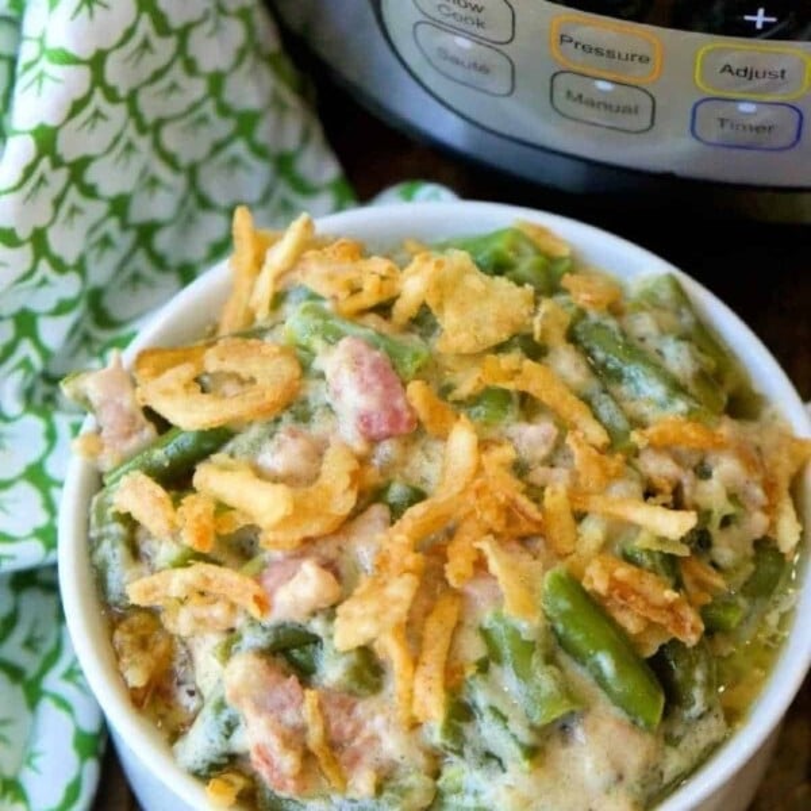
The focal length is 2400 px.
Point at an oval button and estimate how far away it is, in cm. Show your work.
Location: (753, 72)
Edges: (696, 68), (808, 75)
Size in pixels = sqrt((808 - 696)^2 + (75 - 68)^2) = 112 px
Real size ≈ 2.2 cm
Depth = focal length * real size / size in pixels = 2400 * 2.2 / 112 = 47.1 cm
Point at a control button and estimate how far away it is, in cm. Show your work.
Location: (606, 49)
Edges: (550, 34), (660, 64)
Size in pixels = sqrt((660 - 550)^2 + (64 - 34)^2) = 114 px
Real size ≈ 2.3 cm
Depth = focal length * real size / size in pixels = 2400 * 2.3 / 114 = 48.4 cm
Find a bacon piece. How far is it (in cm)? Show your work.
Location: (269, 719)
Edges: (248, 653), (293, 794)
Size in pixels = sqrt((293 - 248)^2 + (794 - 653)^2) = 148 px
Real size ≈ 2.6 cm
Depth = focal length * real size / size in pixels = 2400 * 2.6 / 148 = 42.2 cm
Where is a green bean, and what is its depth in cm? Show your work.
Location: (602, 649)
Edges: (546, 575), (658, 722)
Size in pixels = sqrt((658 - 546)^2 + (722 - 575)^2) = 185 px
Real size ≈ 3.3 cm
Depth = focal length * real size / size in pixels = 2400 * 3.3 / 185 = 42.8 cm
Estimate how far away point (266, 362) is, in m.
0.46
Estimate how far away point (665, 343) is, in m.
0.48
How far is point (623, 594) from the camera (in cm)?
43.3
